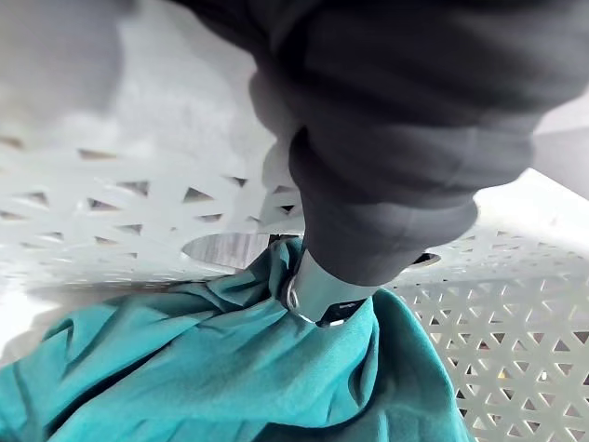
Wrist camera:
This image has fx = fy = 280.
What is the depth value of pixel (375, 99) (metres)?
roughly 0.050 meters

What is the depth value of pixel (101, 167) (metres)?
roughly 0.081 meters

What is the depth value of pixel (88, 28) (metres)?
roughly 0.050 meters

What is the depth value of pixel (241, 144) (metres)?
roughly 0.072 meters

What is the depth value of pixel (108, 215) (metres)?
roughly 0.099 meters

